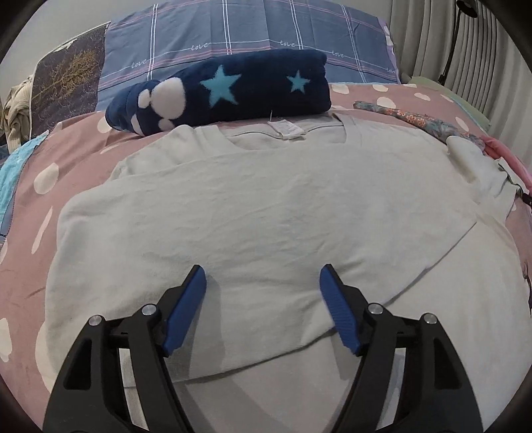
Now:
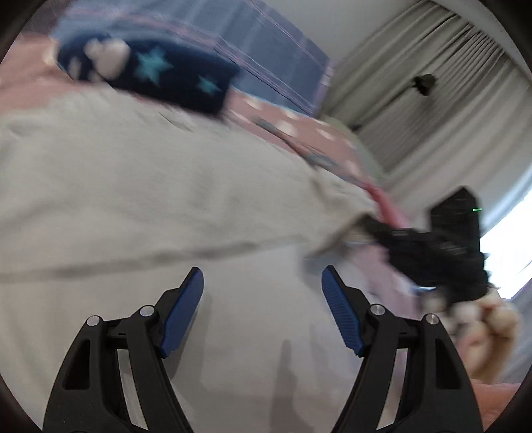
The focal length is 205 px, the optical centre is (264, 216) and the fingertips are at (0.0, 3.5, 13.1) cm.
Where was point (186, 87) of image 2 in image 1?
[274, 94]
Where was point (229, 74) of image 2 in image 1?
[320, 63]
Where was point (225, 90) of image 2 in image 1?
[323, 80]
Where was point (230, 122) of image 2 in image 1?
[337, 114]
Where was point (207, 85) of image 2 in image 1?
[297, 81]
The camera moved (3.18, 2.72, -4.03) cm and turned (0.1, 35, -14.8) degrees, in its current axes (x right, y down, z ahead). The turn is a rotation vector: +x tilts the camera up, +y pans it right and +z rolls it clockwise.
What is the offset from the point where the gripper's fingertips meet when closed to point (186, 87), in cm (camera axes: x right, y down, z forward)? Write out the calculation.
Match in image 1: (274, 94)
Lens distortion: too large to triangulate
Depth by eye: about 23.0 cm
Right of the camera: about -10.9 cm
Down from the camera: about -18.1 cm
From the fingertips = (right, down, depth) - fingertips = (-10.9, -18.1, 23.0) - (0.0, 3.5, 13.1) = (-10.9, -21.6, 9.9) cm
Would the fingertips close on that exact spot? no
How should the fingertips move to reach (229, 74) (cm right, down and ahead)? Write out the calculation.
Match in image 1: (320, 63)
Lens distortion: too large to triangulate
Depth by eye: about 24.2 cm
Right of the camera: about -5.0 cm
Down from the camera: about -20.6 cm
From the fingertips = (right, down, depth) - fingertips = (-5.0, -20.6, 24.2) - (0.0, 3.5, 13.1) = (-5.0, -24.1, 11.1) cm
Would the fingertips close on that exact spot? no
